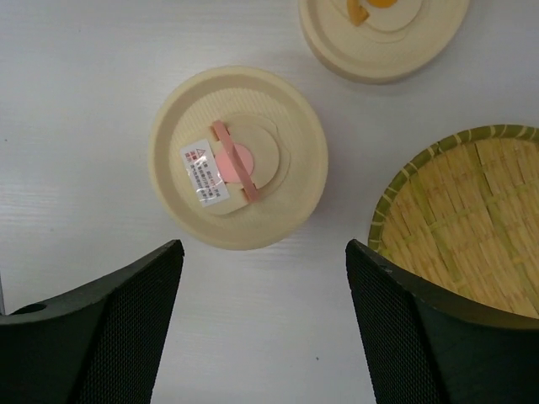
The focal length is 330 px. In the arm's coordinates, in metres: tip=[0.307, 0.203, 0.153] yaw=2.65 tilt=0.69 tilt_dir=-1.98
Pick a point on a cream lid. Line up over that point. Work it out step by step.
Cream lid: pixel (240, 115)
Where the gripper would land: (268, 217)
Offset right in the image ≈ -0.018 m
Offset up in the image ≈ 0.064 m
Image right, in the arm's axes = (cos(yaw), sin(yaw)) = (cos(2.65), sin(2.65)) = (-0.882, 0.472)
Image up, in the arm's axes = (-sin(yaw), cos(yaw)) = (-0.472, -0.882)
Move = offset right × image right + offset up × image up = -0.018 × (-0.882, 0.472) + 0.064 × (-0.472, -0.882) = (-0.014, -0.065) m
Goal = tip + move = (0.307, 0.203) + (-0.014, -0.065) = (0.293, 0.138) m
Distance to move = √((-0.014)² + (-0.065)²) = 0.066 m
Lined up already (within 0.02 m)? 0.066 ≥ 0.02, so no
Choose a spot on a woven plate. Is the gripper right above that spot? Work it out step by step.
Woven plate: pixel (456, 220)
Where the gripper would land: (268, 217)
Offset right in the image ≈ 0.145 m
Offset up in the image ≈ -0.011 m
Image right, in the arm's axes = (cos(yaw), sin(yaw)) = (cos(2.65), sin(2.65)) = (-0.882, 0.472)
Image up, in the arm's axes = (-sin(yaw), cos(yaw)) = (-0.472, -0.882)
Move = offset right × image right + offset up × image up = 0.145 × (-0.882, 0.472) + (-0.011) × (-0.472, -0.882) = (-0.123, 0.078) m
Goal = tip + move = (0.307, 0.203) + (-0.123, 0.078) = (0.184, 0.281) m
Distance to move = √((-0.123)² + 0.078²) = 0.146 m
Lined up (within 0.02 m)? 0.146 ≥ 0.02, so no
